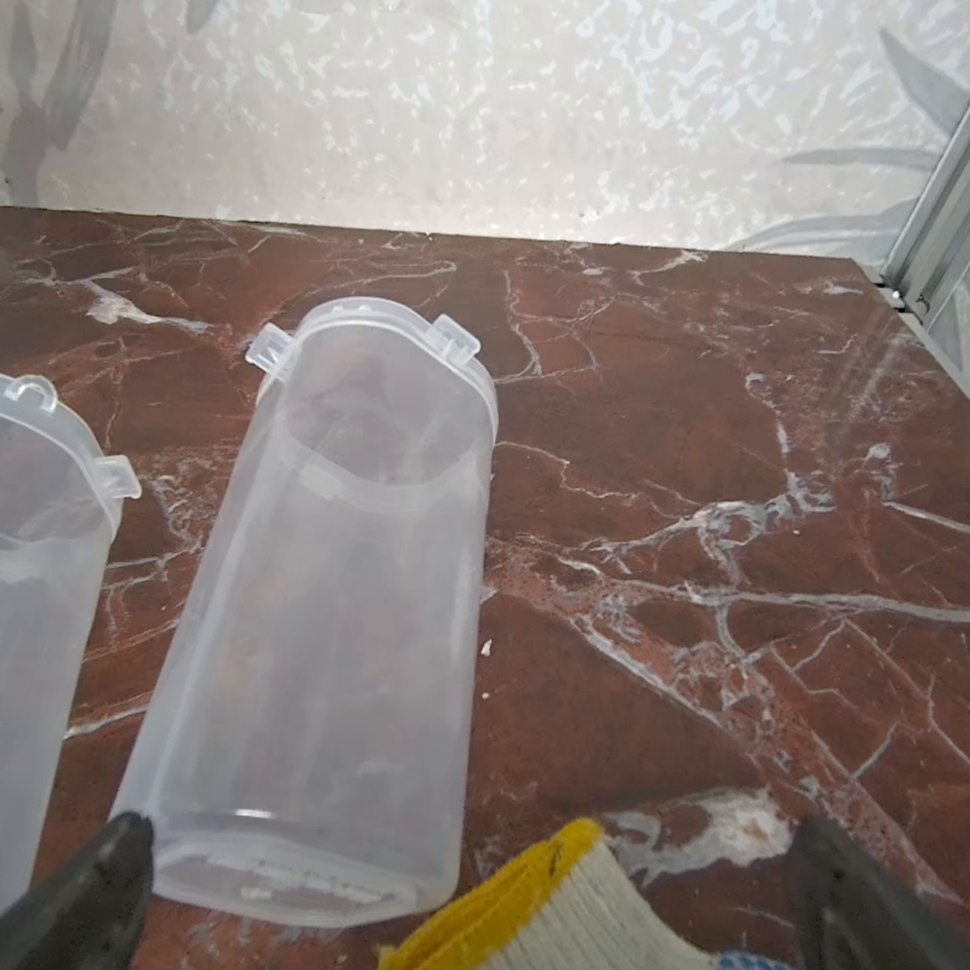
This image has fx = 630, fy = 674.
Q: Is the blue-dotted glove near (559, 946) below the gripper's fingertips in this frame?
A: yes
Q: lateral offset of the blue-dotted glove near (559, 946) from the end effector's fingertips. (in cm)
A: 2.1 cm right
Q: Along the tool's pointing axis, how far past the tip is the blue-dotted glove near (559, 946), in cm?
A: 2.2 cm
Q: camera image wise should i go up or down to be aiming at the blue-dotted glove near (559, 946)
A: down
